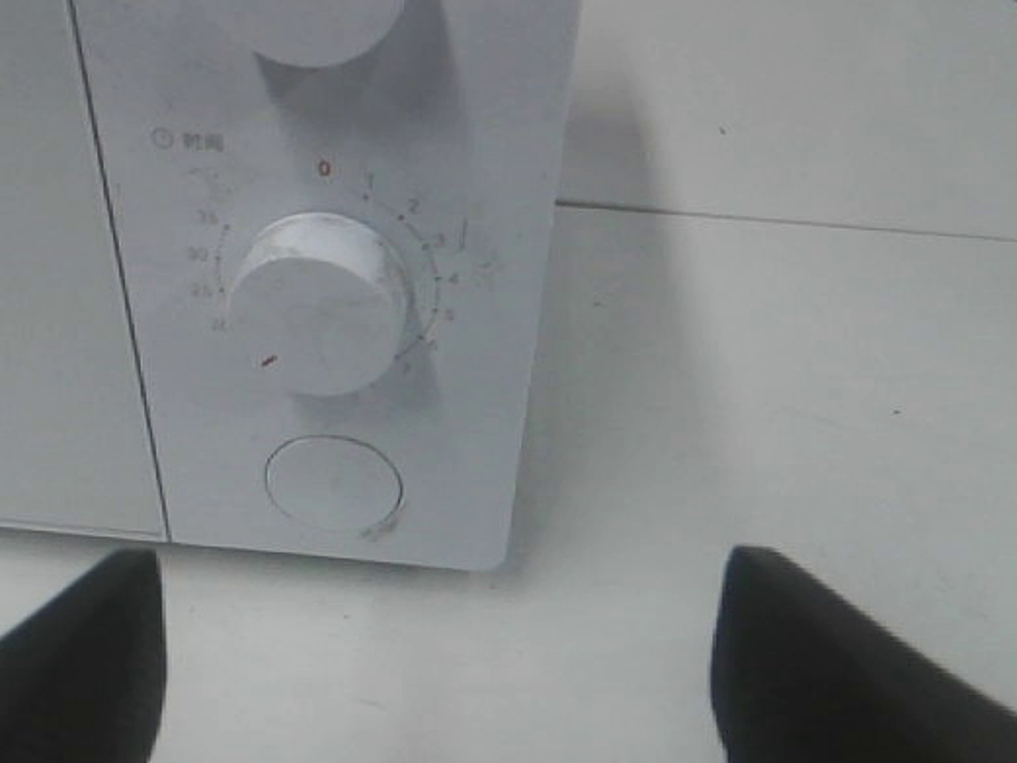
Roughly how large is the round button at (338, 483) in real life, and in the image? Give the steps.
Real size ≈ 3.6 cm
Edge pixels: (266, 483), (401, 483)
Apparent size = 401 - 266 = 135 px
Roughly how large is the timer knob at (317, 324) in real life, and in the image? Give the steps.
Real size ≈ 3.9 cm
Edge pixels: (317, 213), (317, 395)
Apparent size = 395 - 213 = 182 px
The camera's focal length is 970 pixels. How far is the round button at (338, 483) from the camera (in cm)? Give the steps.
Depth = focal length · real size / apparent size = 970 · 3.6 / 135 = 25.9 cm
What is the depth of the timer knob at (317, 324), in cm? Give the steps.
Depth = focal length · real size / apparent size = 970 · 3.9 / 182 = 20.8 cm
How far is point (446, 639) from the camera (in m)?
0.28
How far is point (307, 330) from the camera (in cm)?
20.2
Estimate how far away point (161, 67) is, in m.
0.19
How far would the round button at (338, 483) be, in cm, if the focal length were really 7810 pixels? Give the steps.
Depth = focal length · real size / apparent size = 7810 · 3.6 / 135 = 208.3 cm
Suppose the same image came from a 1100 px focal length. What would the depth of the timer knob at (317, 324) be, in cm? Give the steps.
Depth = focal length · real size / apparent size = 1100 · 3.9 / 182 = 23.6 cm
